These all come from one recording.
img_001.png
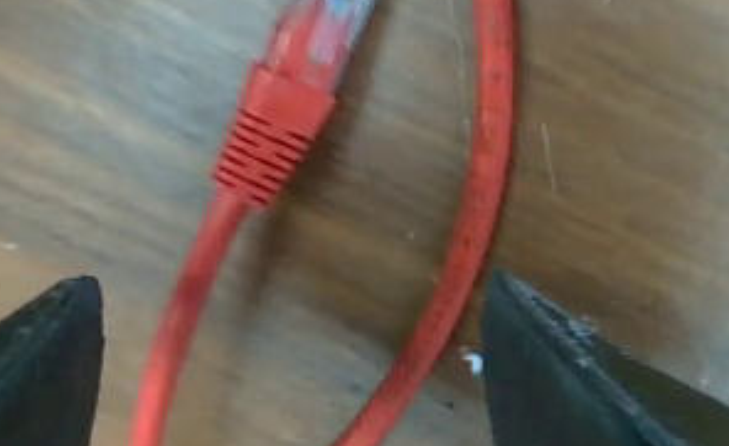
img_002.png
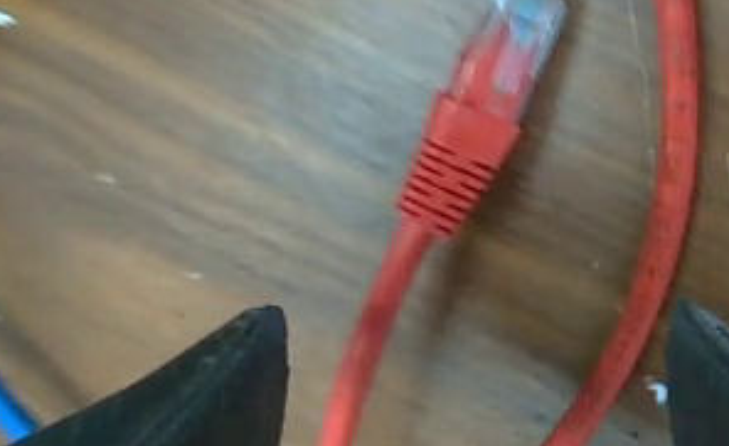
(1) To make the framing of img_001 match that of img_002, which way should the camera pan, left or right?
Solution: Left
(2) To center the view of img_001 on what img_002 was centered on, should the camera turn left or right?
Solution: Left
